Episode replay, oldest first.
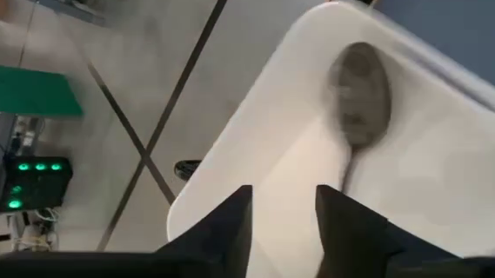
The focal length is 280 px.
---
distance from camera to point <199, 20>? Approximately 169.5 cm.
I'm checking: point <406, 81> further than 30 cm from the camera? No.
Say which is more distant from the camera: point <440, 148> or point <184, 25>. It would be point <184, 25>.
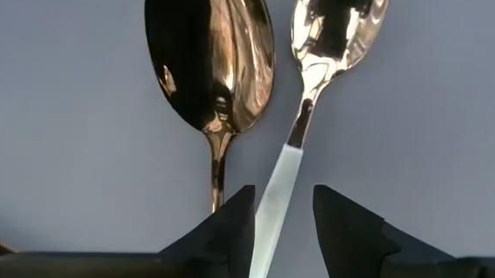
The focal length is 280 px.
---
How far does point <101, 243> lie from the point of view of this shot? Its depth is about 13.3 cm.
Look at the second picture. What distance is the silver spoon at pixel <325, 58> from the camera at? That's 9.2 cm.
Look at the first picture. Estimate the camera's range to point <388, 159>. Point <388, 159> sits about 17.9 cm away.
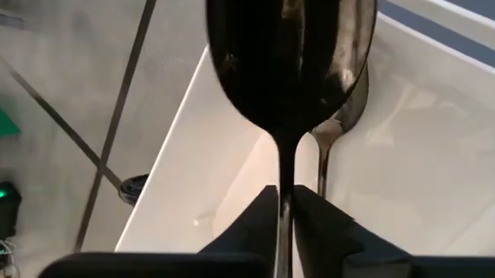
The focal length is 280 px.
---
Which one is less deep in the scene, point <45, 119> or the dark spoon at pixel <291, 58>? Looks like the dark spoon at pixel <291, 58>.
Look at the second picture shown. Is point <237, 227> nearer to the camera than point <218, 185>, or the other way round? That's point <237, 227>.
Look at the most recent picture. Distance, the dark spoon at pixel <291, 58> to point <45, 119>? It comes to 256.6 cm.
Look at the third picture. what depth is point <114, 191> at Approximately 174.4 cm.
